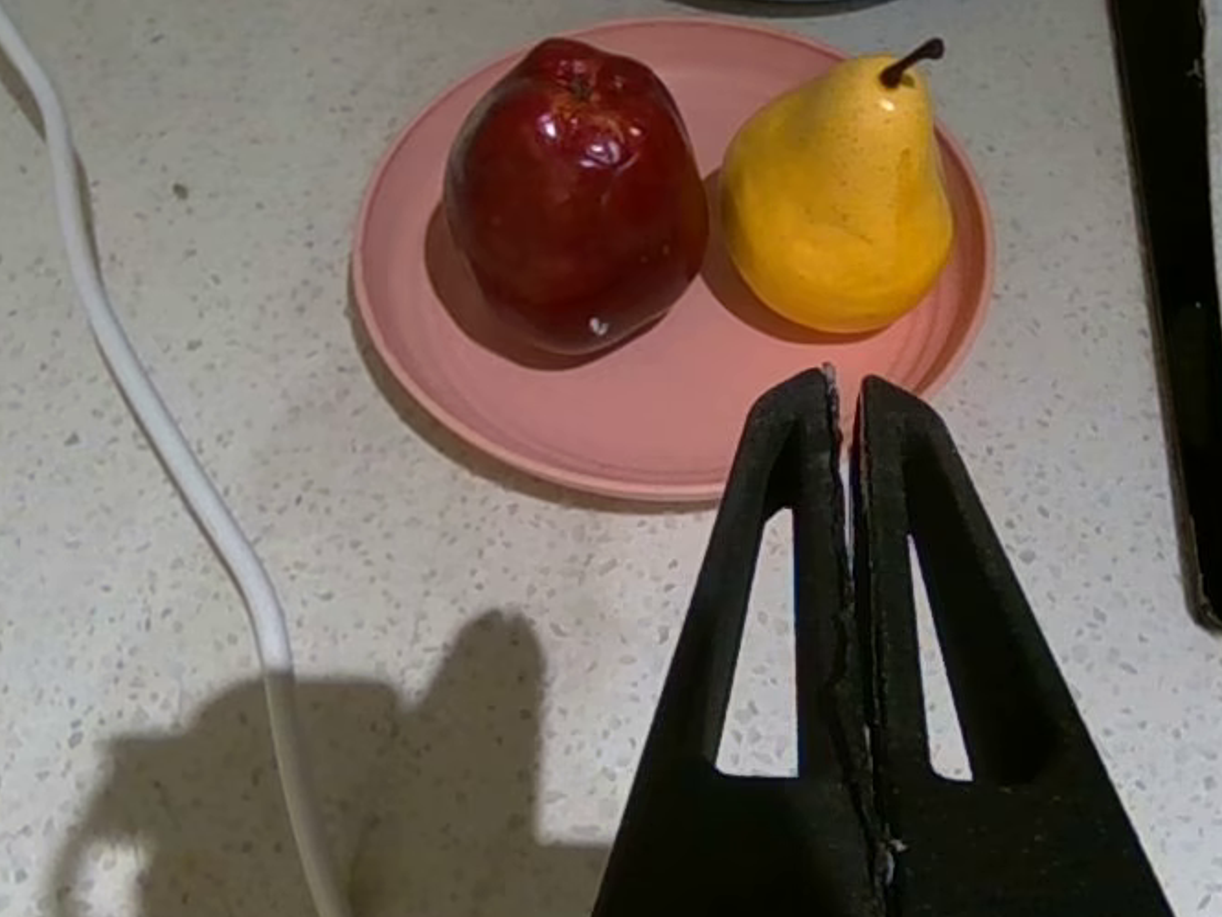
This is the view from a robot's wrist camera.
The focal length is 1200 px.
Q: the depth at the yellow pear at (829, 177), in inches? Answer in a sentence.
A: The yellow pear at (829, 177) appears at a camera distance of 13.1 in.
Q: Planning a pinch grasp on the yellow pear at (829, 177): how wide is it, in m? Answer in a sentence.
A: The width of the yellow pear at (829, 177) is 0.065 m.
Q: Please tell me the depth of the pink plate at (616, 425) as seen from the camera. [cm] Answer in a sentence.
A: The camera is separated from the pink plate at (616, 425) by 36.2 cm.
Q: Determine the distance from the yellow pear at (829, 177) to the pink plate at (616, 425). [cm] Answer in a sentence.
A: From the yellow pear at (829, 177) to the pink plate at (616, 425) it is 9.6 cm.
